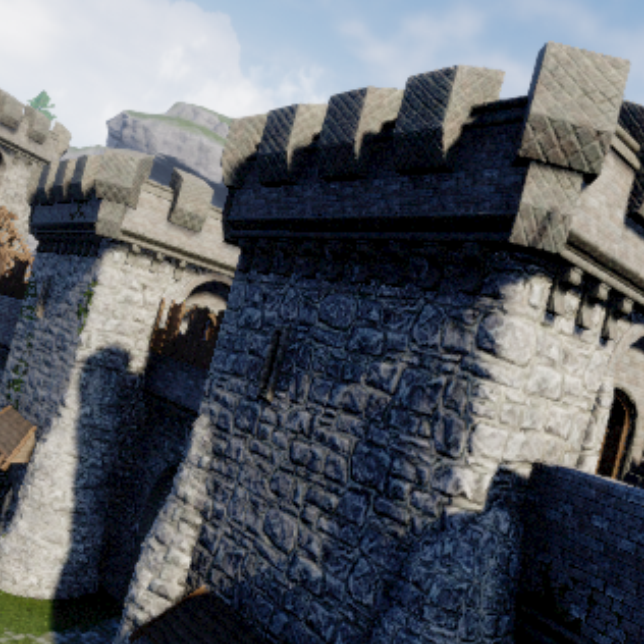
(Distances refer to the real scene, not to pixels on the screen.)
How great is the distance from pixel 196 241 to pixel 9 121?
2787 cm

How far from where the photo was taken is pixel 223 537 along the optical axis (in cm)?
1586

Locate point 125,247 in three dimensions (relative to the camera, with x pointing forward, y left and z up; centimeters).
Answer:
(2716, 757, 287)

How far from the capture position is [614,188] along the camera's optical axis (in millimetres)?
11154

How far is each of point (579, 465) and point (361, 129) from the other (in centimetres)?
817

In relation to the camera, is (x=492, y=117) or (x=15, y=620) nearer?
(x=492, y=117)

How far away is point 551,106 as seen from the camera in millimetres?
10107

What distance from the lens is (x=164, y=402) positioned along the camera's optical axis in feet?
87.2

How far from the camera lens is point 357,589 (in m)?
12.0

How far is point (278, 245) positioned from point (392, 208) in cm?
468

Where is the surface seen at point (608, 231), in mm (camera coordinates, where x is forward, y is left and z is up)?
(11190, -5116, 1617)

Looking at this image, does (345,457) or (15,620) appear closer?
(345,457)

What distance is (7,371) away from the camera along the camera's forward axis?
33.7 m

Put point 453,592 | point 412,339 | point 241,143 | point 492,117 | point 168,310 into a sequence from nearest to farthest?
point 453,592
point 492,117
point 412,339
point 241,143
point 168,310

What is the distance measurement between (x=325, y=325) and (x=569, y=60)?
23.9 ft

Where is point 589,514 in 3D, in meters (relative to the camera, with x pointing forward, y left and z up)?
(10.08, -4.42, -3.16)

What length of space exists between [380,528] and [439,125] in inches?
294

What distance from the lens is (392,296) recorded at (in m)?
13.2

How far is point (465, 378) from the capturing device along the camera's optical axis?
11183 mm

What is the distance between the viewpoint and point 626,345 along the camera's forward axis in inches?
505

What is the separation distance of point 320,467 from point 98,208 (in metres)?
17.5

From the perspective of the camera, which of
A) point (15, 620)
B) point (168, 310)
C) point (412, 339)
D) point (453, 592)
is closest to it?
point (453, 592)

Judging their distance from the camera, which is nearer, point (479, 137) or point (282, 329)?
point (479, 137)
